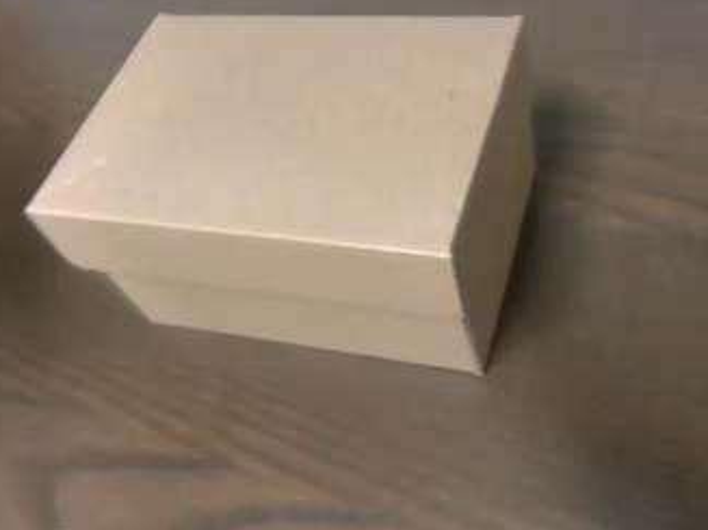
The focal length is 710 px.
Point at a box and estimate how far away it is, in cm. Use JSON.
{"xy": [289, 184], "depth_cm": 28.1}
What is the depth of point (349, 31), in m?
0.326
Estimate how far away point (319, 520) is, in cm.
31.6
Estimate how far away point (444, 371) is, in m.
0.341
